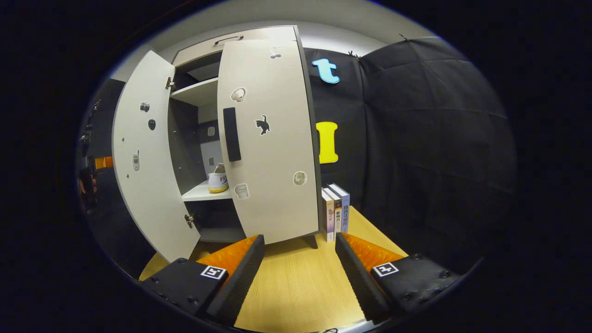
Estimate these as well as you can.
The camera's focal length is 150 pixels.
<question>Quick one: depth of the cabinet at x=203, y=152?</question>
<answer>around 65.3 cm</answer>
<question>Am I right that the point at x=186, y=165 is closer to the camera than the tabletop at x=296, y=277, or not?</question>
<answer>no</answer>
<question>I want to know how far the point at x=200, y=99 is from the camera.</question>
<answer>around 48.5 cm</answer>
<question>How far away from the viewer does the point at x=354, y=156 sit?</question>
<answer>around 99.5 cm</answer>
